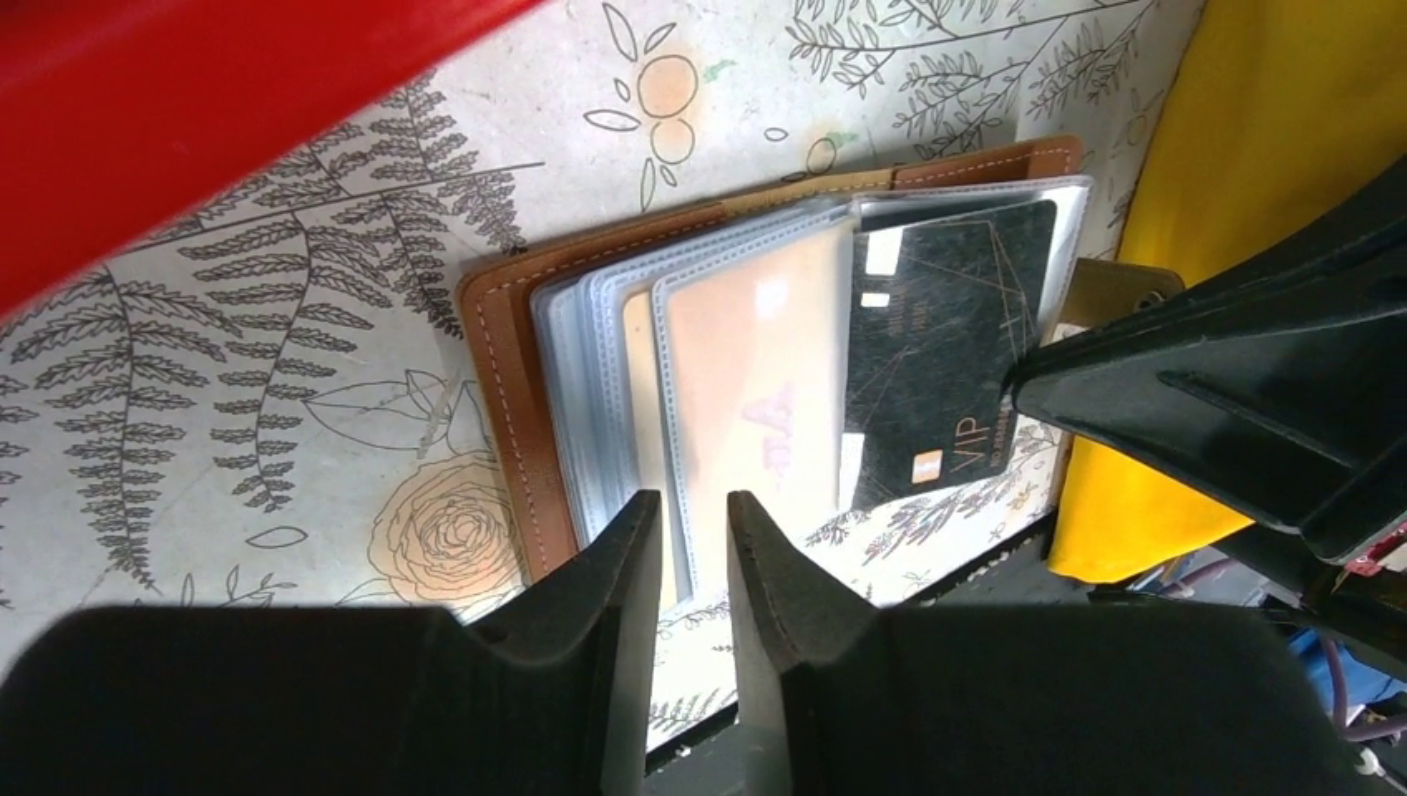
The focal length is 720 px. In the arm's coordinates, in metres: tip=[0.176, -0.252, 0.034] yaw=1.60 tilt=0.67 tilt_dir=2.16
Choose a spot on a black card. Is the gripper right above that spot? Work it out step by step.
Black card: at (948, 350)
Spot straight below the gripper: (671, 471)
Error right in the picture ≈ 0.077 m
Error up in the picture ≈ 0.012 m
Picture right, in the arm's axes = (cos(yaw), sin(yaw)) = (cos(1.60), sin(1.60)) = (-0.029, 1.000)
Picture up, in the arm's axes = (-sin(yaw), cos(yaw)) = (-1.000, -0.029)
Move = error right · picture right + error up · picture up = 0.077 · (-0.029, 1.000) + 0.012 · (-1.000, -0.029) = (-0.014, 0.077) m
Goal = tip + move = (0.176, -0.252) + (-0.014, 0.077) = (0.162, -0.175) m
Length of the move = √((-0.014)² + 0.077²) = 0.078 m
Lined up (within 0.02 m)? 0.078 ≥ 0.02, so no
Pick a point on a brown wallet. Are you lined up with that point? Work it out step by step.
Brown wallet: at (506, 398)
Spot straight below the gripper: (671, 471)
Error right in the picture ≈ -0.030 m
Error up in the picture ≈ 0.024 m
Picture right, in the arm's axes = (cos(yaw), sin(yaw)) = (cos(1.60), sin(1.60)) = (-0.029, 1.000)
Picture up, in the arm's axes = (-sin(yaw), cos(yaw)) = (-1.000, -0.029)
Move = error right · picture right + error up · picture up = -0.030 · (-0.029, 1.000) + 0.024 · (-1.000, -0.029) = (-0.023, -0.031) m
Goal = tip + move = (0.176, -0.252) + (-0.023, -0.031) = (0.153, -0.283) m
Length of the move = √((-0.023)² + (-0.031)²) = 0.039 m
Lined up (within 0.02 m)? 0.039 ≥ 0.02, so no
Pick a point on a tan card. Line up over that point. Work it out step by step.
Tan card: at (755, 380)
Spot straight below the gripper: (671, 471)
Error right in the picture ≈ 0.022 m
Error up in the picture ≈ 0.015 m
Picture right, in the arm's axes = (cos(yaw), sin(yaw)) = (cos(1.60), sin(1.60)) = (-0.029, 1.000)
Picture up, in the arm's axes = (-sin(yaw), cos(yaw)) = (-1.000, -0.029)
Move = error right · picture right + error up · picture up = 0.022 · (-0.029, 1.000) + 0.015 · (-1.000, -0.029) = (-0.016, 0.022) m
Goal = tip + move = (0.176, -0.252) + (-0.016, 0.022) = (0.160, -0.230) m
Length of the move = √((-0.016)² + 0.022²) = 0.027 m
Already lined up (within 0.02 m)? 0.027 ≥ 0.02, so no
